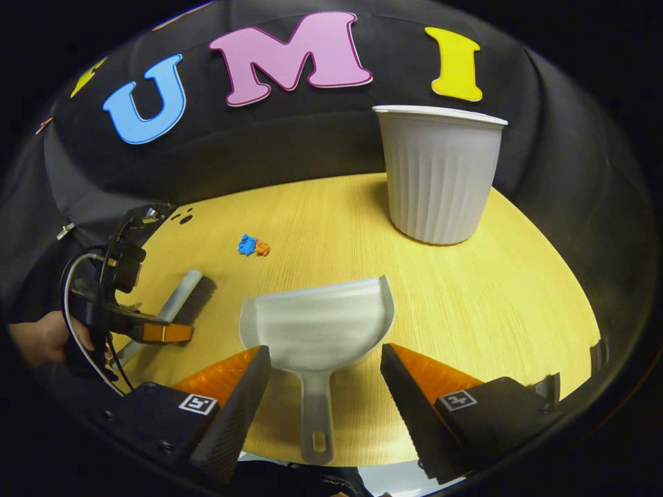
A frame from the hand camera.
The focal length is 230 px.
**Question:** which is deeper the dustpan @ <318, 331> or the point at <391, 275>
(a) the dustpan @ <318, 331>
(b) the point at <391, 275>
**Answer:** b

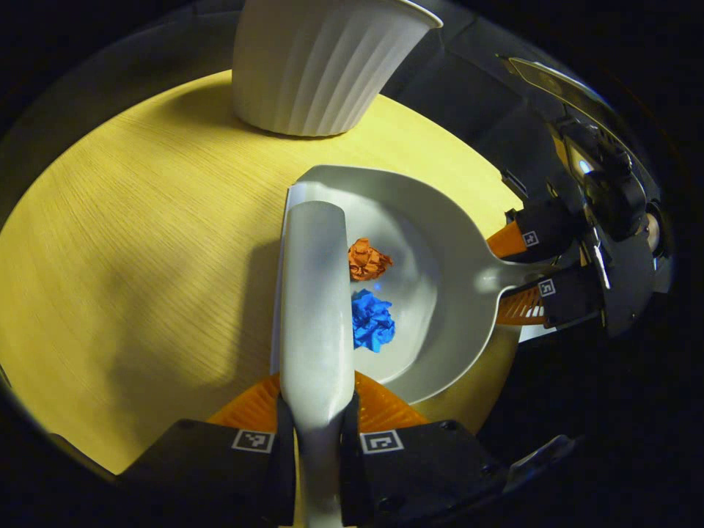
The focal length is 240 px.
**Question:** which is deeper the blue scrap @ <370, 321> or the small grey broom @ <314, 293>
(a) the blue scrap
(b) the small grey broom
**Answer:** a

